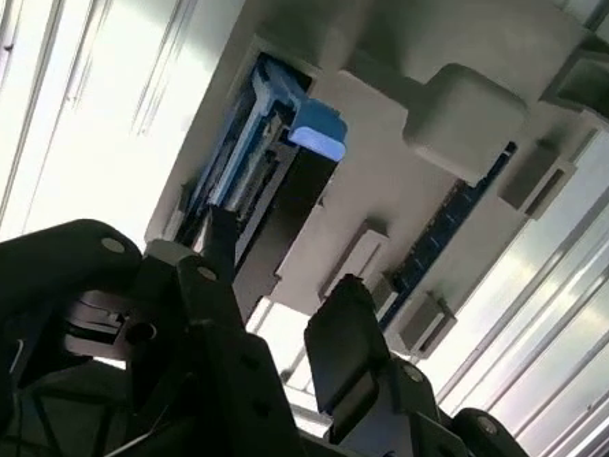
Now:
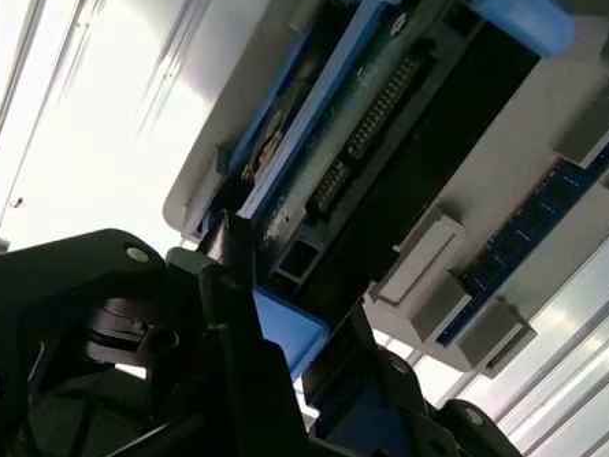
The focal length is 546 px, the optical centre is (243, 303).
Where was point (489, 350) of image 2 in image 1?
[419, 337]
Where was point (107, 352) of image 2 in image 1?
[85, 344]
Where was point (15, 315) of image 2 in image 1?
on the gripper
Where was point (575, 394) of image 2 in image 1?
[508, 370]
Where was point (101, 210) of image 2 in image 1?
hidden
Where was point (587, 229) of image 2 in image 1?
[494, 231]
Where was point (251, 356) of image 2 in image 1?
on the gripper
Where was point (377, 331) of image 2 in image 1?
hidden
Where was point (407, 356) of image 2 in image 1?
hidden
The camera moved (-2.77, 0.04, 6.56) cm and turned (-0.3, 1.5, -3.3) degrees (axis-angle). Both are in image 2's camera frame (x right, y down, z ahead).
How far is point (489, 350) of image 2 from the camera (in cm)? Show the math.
Match in image 1: (419, 337)
Lens distortion: small
Corrected for the turn = (419, 337) rotated by (0.3, -1.5, 3.3) degrees = (401, 343)
Disparity in x = 401 − 489 = -88 px
Pixels from centre = 401 − 243 = 158 px
Depth = (focal length × move right − pixels from centre × move ahead) ÷ disparity = (546 × (-2.77) − 158 × 6.56) ÷ (-88) = (-1512.42 − 1036.48) ÷ (-88) = -2548.9 ÷ (-88) = 29.0 cm
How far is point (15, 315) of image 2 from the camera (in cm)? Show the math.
Match in image 1: it moves with the camera, so can't triangulate
Depth by eye ≈ 7.9 cm
